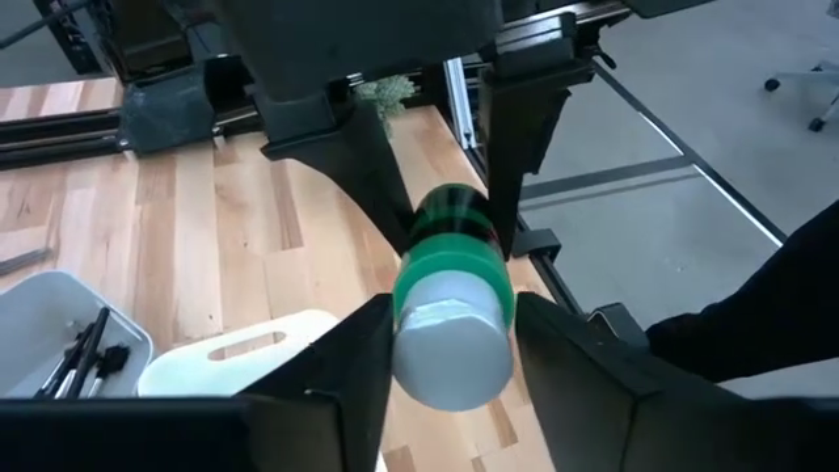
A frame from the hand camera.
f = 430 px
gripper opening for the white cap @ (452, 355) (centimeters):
2.5
